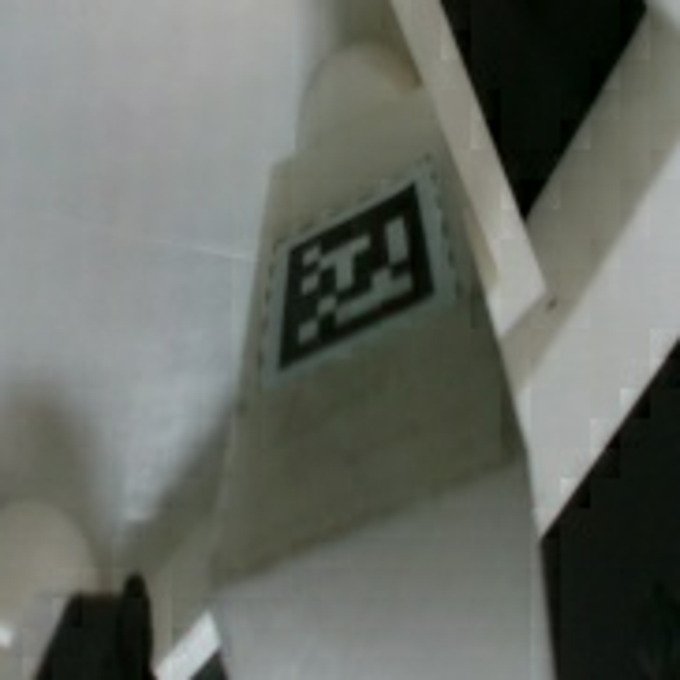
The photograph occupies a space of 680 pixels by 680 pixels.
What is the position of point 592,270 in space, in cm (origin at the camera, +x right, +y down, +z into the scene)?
(5.1, -0.8, 11.7)

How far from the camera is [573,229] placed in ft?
0.408

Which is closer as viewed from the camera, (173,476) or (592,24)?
(592,24)

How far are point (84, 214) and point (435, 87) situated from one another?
82 mm

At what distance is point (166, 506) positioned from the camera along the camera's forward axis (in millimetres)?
162

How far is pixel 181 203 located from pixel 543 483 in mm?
89

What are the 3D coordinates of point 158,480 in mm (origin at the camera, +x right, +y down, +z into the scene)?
(-48, 21, 159)

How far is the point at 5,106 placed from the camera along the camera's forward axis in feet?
0.431

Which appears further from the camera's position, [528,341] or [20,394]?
[20,394]

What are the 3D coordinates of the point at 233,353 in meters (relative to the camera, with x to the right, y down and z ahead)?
(-0.027, 0.002, 0.148)

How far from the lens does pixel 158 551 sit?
0.166m

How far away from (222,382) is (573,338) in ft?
0.275

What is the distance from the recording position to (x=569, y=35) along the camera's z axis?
0.126 metres

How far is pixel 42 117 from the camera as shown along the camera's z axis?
132mm

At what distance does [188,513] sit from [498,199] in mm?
96

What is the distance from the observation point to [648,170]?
111 millimetres

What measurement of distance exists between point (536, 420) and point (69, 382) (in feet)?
0.371

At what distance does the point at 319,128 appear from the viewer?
0.129 m

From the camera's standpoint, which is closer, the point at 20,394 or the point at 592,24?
the point at 592,24

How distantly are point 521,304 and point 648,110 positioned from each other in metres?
0.032

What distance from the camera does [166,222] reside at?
0.138m
